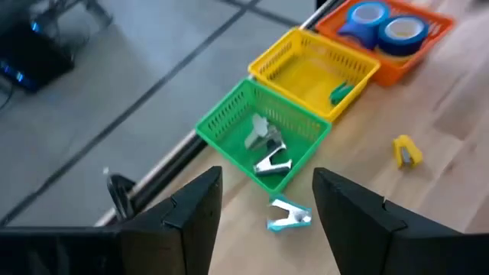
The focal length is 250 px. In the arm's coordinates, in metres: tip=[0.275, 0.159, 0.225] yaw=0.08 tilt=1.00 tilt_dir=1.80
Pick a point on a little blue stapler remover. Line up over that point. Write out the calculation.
Little blue stapler remover: at (289, 216)
Going straight down, the gripper lands at: (297, 266)
Gap right in the image ≈ -0.003 m
Gap up in the image ≈ 0.054 m
Image right, in the arm's axes = (cos(yaw), sin(yaw)) = (cos(0.08), sin(0.08)) = (0.997, 0.080)
Image up, in the arm's axes = (-sin(yaw), cos(yaw)) = (-0.080, 0.997)
Move = gap right * image right + gap up * image up = -0.003 * (0.997, 0.080) + 0.054 * (-0.080, 0.997) = (-0.007, 0.054) m
New position = tip + move = (0.275, 0.159) + (-0.007, 0.054) = (0.268, 0.213) m
Length of the move = sqrt((-0.007)^2 + 0.054^2) = 0.054 m
Lined up before the move (within 0.02 m)? 0.054 >= 0.02, so no
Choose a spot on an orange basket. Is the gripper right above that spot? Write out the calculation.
Orange basket: at (438, 27)
Going straight down, the gripper lands at: (297, 266)
Gap right in the image ≈ 0.233 m
Gap up in the image ≈ 0.279 m
Image right, in the arm's axes = (cos(yaw), sin(yaw)) = (cos(0.08), sin(0.08)) = (0.997, 0.080)
Image up, in the arm's axes = (-sin(yaw), cos(yaw)) = (-0.080, 0.997)
Move = gap right * image right + gap up * image up = 0.233 * (0.997, 0.080) + 0.279 * (-0.080, 0.997) = (0.210, 0.297) m
New position = tip + move = (0.275, 0.159) + (0.210, 0.297) = (0.485, 0.456) m
Length of the move = sqrt(0.210^2 + 0.297^2) = 0.364 m
Lined up (within 0.02 m)? 0.364 >= 0.02, so no
